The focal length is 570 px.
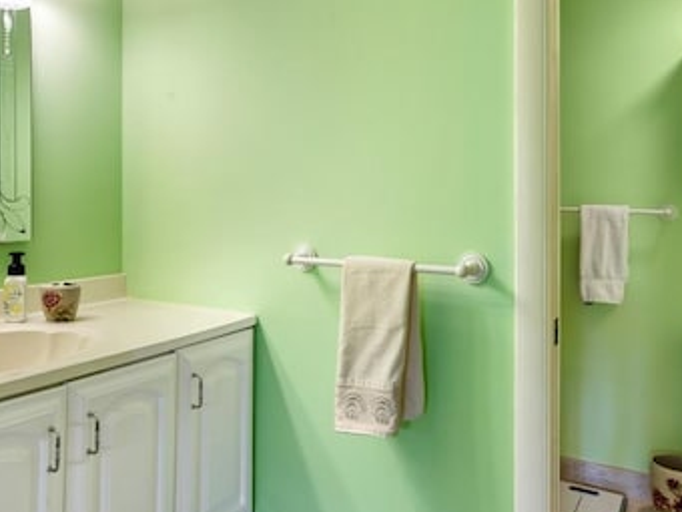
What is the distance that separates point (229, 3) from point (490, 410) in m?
1.36

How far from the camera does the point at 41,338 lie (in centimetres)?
151

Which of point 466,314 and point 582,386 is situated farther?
point 582,386

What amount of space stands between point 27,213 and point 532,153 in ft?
4.69

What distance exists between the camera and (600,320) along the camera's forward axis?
260 cm

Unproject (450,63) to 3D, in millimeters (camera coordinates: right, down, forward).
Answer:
(271, -482, 1390)

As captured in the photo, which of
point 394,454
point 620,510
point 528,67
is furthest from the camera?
point 620,510

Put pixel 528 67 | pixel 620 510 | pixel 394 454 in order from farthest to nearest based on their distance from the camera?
pixel 620 510 → pixel 394 454 → pixel 528 67

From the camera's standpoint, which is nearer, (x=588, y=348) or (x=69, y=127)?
(x=69, y=127)

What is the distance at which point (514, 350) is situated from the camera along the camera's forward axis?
1376 mm

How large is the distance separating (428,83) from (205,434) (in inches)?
42.7

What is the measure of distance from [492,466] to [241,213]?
3.13 feet

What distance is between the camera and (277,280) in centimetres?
167

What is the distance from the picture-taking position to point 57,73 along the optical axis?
1712 millimetres

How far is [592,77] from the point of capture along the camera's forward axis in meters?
2.54

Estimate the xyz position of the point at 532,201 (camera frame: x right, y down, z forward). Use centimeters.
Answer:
(44, -13, 131)

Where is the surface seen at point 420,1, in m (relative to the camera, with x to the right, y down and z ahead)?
(0.20, -0.65, 1.41)

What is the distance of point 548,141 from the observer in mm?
1308

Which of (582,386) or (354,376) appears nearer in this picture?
(354,376)

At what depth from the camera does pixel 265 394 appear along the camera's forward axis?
1.71m

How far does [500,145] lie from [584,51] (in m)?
1.54

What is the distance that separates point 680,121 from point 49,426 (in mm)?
2522

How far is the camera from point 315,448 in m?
1.64
